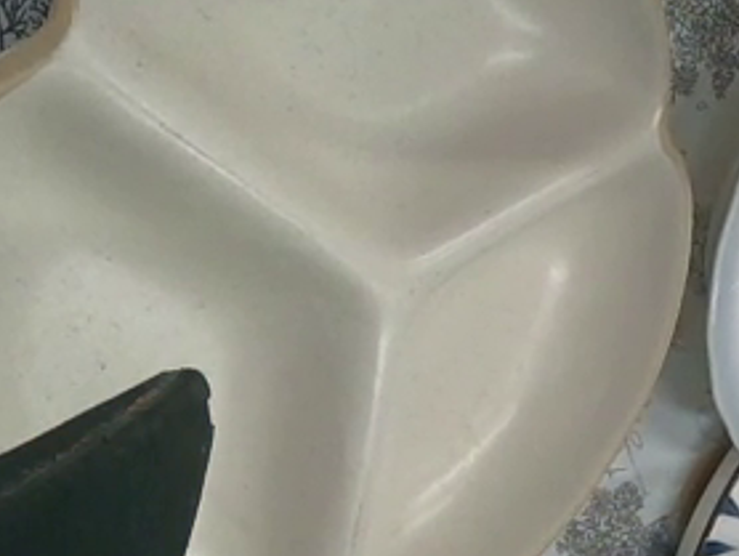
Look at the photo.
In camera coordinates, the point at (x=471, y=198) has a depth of 10.1 inches.
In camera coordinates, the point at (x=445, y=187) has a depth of 9.8 inches.
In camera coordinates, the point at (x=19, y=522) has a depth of 3.9 inches.
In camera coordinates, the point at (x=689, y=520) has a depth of 16.3 inches.
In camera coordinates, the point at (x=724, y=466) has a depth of 15.6 inches.
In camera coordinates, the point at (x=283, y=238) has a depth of 9.1 inches.
